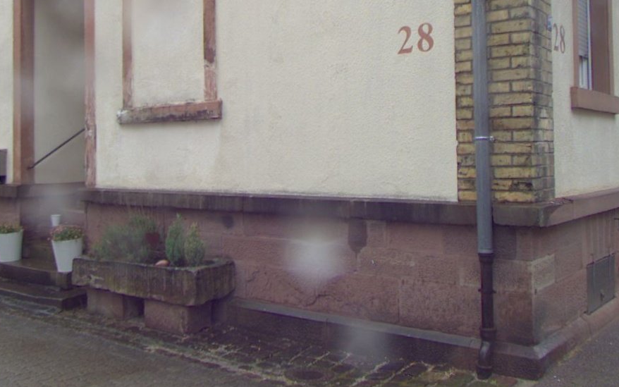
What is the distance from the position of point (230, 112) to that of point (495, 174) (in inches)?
98.6

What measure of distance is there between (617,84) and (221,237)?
3.93m

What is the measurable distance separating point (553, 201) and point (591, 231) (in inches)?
51.2

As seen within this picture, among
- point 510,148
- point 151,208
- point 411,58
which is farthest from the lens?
point 151,208

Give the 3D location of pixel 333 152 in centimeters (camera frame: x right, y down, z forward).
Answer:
(19, -33, 580)

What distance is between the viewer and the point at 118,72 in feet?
23.8

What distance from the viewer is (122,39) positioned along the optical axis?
725cm

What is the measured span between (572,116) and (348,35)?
1.84m

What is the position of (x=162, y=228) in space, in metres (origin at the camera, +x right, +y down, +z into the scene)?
(-1.44, 0.33, 6.78)

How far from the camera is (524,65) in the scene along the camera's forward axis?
4860mm

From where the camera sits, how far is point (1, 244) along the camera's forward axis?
8084mm

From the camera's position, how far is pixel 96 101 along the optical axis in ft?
24.7

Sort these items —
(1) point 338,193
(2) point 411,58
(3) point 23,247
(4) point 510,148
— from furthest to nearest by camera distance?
(3) point 23,247 → (1) point 338,193 → (2) point 411,58 → (4) point 510,148

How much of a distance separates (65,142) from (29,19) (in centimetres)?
162

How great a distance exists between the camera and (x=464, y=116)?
16.8 feet

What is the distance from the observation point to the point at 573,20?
5.71m

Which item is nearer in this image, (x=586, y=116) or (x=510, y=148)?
(x=510, y=148)

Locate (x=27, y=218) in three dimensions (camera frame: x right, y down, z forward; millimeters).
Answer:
(-3533, 312, 8483)

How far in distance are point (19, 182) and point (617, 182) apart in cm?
658

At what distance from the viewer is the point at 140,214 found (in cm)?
684

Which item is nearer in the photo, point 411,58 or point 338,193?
point 411,58

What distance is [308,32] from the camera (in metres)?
5.89
